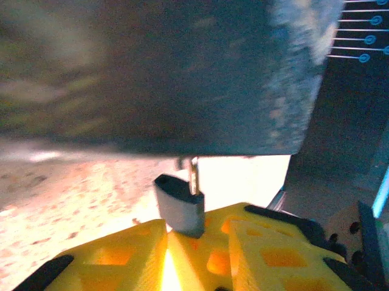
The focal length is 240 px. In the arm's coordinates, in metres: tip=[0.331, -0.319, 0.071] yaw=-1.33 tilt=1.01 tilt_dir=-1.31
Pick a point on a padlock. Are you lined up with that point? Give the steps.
Padlock: at (180, 205)
Spot straight below the gripper: (161, 214)
Gap right in the picture ≈ 0.003 m
Gap up in the picture ≈ 0.005 m
Picture right, in the arm's axes = (cos(yaw), sin(yaw)) = (cos(-1.33), sin(-1.33)) = (0.238, -0.971)
Picture up, in the arm's axes = (-sin(yaw), cos(yaw)) = (0.971, 0.238)
Move = gap right × picture right + gap up × picture up = 0.003 × (0.238, -0.971) + 0.005 × (0.971, 0.238) = (0.006, -0.002) m
Target = tip + move = (0.331, -0.319) + (0.006, -0.002) = (0.337, -0.321) m
Length of the move = √(0.006² + (-0.002)²) = 0.006 m
Lined up (within 0.02 m)? 0.006 < 0.02, so yes
